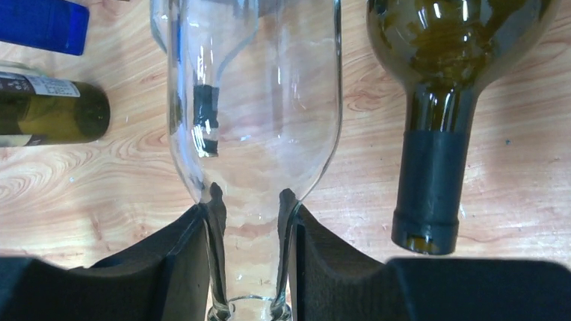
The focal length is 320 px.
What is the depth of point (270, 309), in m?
0.110
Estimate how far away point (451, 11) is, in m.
0.122
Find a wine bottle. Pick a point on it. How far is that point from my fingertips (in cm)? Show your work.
Where the fingertips would meet: pixel (250, 205), depth: about 14.9 cm
Wine bottle: pixel (14, 109), depth: about 29.9 cm
Ahead = object depth - fingertip depth = 29.9 - 14.9 = 15.0 cm
Right of the fingertips: about -22.8 cm
Down from the fingertips: about -7.0 cm
Distance = sqrt(ahead^2 + right^2 + down^2) = sqrt(15.0^2 + (-22.8)^2 + (-7.0)^2) = 28.2 cm
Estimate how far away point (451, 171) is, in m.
0.143
